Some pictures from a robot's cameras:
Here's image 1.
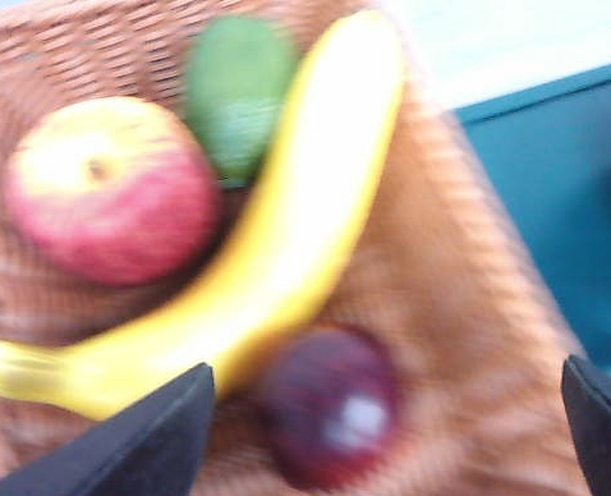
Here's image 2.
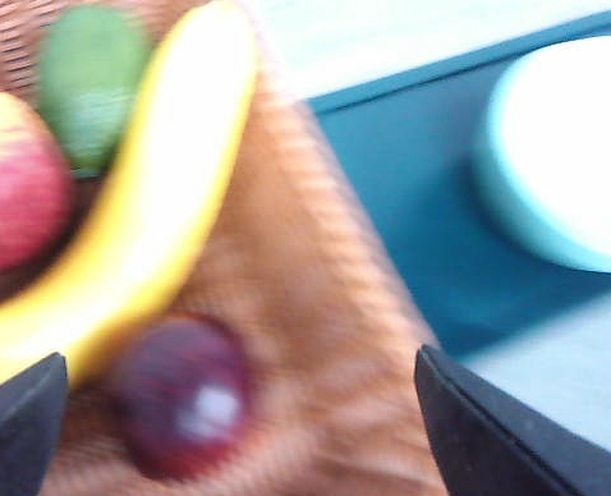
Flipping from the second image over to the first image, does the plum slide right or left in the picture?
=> right
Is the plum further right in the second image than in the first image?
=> no
